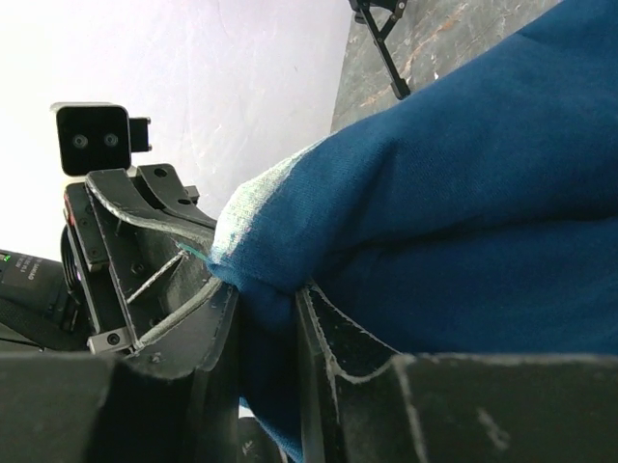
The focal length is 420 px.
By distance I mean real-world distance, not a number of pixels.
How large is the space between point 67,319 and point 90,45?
461mm

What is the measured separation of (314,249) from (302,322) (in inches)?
1.24

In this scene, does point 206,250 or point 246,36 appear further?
point 246,36

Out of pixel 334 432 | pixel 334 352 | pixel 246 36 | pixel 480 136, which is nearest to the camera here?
pixel 334 432

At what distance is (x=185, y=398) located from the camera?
46 millimetres

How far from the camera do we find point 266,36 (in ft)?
2.103

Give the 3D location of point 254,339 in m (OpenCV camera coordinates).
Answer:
(-0.016, 0.032, 0.122)

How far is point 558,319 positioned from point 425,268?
0.052m

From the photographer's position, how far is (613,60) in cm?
16.7

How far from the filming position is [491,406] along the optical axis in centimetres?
3.3

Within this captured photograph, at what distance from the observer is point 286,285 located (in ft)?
0.405

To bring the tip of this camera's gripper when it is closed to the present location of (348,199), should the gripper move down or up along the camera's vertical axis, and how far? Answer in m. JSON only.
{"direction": "up", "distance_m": 0.027}

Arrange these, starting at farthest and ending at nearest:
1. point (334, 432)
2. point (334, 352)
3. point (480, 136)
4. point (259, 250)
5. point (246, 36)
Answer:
point (246, 36) → point (480, 136) → point (259, 250) → point (334, 352) → point (334, 432)

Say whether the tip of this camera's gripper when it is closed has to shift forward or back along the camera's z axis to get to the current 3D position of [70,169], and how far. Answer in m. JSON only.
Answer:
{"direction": "forward", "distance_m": 0.088}

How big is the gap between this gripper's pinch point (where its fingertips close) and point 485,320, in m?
0.077

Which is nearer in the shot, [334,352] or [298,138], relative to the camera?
[334,352]

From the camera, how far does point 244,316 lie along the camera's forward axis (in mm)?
121

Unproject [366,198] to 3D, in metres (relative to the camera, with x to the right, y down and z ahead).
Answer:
(0.018, -0.011, 0.136)

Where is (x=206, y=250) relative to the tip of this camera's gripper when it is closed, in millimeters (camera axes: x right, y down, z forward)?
(-26, -10, 12)

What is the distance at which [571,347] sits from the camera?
15.3 centimetres

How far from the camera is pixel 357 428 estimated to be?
0.165ft

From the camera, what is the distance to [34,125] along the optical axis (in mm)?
550

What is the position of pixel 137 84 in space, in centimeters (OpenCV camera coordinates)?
(-25.0, -21.5, 58.9)

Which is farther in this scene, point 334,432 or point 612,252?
point 612,252

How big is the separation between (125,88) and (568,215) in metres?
0.592

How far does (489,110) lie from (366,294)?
76mm

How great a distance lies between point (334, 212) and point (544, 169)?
0.247ft
